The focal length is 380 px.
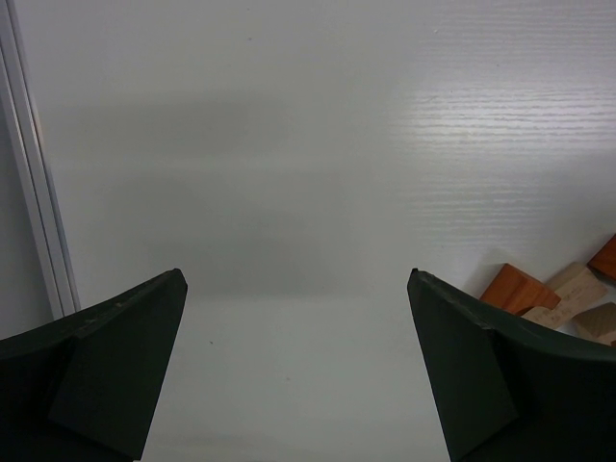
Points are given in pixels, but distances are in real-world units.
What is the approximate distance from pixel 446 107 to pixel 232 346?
0.786 feet

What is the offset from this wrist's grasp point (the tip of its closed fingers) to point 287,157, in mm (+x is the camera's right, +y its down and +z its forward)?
(-10, -70, 112)

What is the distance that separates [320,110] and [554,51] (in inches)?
5.84

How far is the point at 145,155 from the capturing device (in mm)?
269

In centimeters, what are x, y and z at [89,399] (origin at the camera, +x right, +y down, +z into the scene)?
(-5.1, 3.8, 8.5)

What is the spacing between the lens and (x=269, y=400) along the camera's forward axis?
317 mm

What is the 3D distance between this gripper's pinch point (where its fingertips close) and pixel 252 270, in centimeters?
14.3

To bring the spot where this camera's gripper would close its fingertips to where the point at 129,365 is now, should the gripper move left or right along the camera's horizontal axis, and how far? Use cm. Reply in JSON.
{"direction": "left", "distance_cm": 4.4}

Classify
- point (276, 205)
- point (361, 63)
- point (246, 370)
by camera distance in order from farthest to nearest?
point (246, 370)
point (276, 205)
point (361, 63)

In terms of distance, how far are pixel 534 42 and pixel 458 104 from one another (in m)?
0.055

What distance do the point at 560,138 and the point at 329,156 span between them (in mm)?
150

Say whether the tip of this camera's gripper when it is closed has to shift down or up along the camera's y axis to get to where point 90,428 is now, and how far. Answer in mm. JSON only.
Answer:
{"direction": "down", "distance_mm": 27}

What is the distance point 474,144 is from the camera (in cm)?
24.8

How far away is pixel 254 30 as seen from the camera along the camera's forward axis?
0.789ft

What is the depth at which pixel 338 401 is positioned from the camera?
1.022ft

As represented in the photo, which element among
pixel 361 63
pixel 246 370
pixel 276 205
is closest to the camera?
pixel 361 63

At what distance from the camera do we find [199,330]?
1.000 feet

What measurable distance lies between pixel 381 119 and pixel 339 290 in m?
0.126

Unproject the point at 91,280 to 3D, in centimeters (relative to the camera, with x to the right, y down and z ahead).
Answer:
(-17.7, 4.0, 30.1)

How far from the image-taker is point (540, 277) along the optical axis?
0.880 feet

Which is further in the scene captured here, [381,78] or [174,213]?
[174,213]

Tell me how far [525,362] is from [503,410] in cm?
1.5

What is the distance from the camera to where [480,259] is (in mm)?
268

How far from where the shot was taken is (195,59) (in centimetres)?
24.8

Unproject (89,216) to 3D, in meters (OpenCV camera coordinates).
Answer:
(-0.169, -0.012, 0.286)

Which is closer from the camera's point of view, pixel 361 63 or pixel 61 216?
pixel 361 63

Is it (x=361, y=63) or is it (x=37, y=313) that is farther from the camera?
(x=37, y=313)
